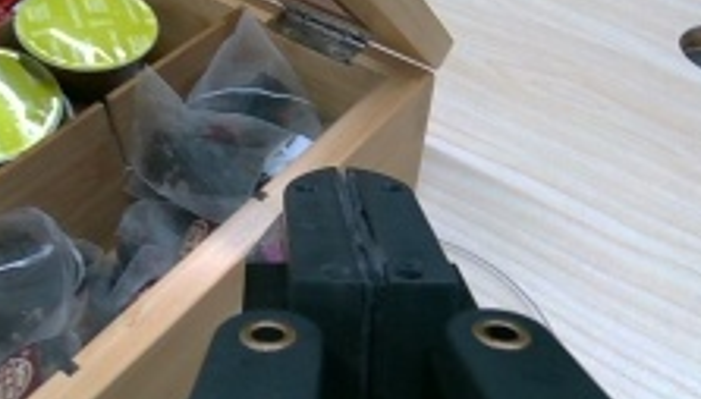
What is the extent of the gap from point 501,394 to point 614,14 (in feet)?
1.26

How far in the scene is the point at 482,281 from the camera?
274mm

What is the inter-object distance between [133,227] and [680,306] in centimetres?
20.4

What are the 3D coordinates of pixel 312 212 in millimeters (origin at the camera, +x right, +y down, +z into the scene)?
(-6, 2, 98)

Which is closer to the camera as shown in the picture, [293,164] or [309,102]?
[293,164]

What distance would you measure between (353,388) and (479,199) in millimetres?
228

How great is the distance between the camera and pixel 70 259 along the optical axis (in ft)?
0.64

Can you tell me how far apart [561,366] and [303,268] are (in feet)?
0.10

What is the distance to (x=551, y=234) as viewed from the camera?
0.29m

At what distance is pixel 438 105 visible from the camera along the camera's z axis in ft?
1.12

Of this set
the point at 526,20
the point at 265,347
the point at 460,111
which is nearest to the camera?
the point at 265,347

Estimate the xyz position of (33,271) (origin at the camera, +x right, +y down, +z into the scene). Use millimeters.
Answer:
(-92, 21, 190)

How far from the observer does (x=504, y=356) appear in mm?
70

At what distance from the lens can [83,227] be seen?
9.37 inches

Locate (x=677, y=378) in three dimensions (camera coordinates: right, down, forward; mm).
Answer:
(113, 62, 251)

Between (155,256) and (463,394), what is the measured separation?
0.17m

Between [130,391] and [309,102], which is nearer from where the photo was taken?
[130,391]

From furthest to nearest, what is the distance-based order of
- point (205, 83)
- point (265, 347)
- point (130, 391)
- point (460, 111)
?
1. point (460, 111)
2. point (205, 83)
3. point (130, 391)
4. point (265, 347)

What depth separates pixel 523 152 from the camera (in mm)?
323

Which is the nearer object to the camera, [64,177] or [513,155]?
[64,177]

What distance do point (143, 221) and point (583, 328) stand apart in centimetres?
16.4

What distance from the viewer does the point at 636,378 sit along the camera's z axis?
25.0 cm

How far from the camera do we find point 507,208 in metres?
0.30
